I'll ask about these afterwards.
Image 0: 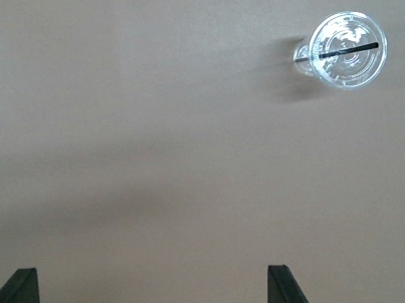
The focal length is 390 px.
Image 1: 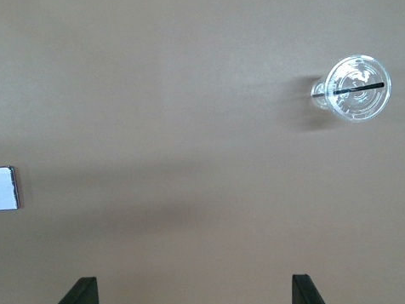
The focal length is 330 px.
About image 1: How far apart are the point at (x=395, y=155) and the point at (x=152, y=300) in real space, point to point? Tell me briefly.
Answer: About 57cm, straight-line.
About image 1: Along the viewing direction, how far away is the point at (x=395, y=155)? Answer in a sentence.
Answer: That's 62cm.
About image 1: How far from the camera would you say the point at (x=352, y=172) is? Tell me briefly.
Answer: Depth: 63cm.
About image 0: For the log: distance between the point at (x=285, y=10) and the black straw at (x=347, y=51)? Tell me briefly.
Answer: Roughly 17cm in a straight line.
